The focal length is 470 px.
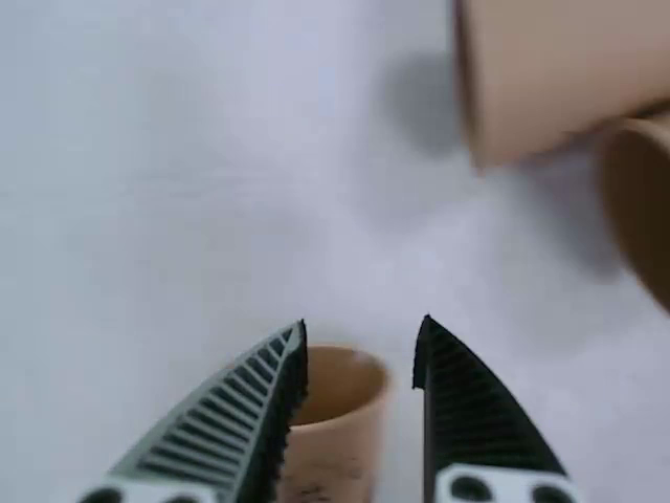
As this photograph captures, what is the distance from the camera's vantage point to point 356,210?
202 mm

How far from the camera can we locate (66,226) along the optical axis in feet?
0.779

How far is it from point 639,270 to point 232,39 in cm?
18.2

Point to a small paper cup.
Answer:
(333, 424)

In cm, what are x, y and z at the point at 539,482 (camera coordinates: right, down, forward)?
(3.5, 3.9, 7.8)

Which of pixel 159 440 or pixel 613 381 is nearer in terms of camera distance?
pixel 159 440

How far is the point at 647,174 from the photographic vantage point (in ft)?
0.534

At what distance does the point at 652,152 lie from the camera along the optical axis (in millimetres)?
157

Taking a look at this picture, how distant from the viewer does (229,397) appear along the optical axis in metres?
0.102

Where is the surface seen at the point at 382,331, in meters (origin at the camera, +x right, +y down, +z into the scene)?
(0.025, 0.037, 0.206)

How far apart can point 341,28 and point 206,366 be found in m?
0.165

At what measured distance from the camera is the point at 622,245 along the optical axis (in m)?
0.172

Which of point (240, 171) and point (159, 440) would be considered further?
point (240, 171)

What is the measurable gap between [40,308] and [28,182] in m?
0.066

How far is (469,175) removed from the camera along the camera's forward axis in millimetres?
187

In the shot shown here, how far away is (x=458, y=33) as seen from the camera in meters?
0.178

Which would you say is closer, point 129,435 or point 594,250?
point 594,250

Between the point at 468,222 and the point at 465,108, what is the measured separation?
0.145 feet
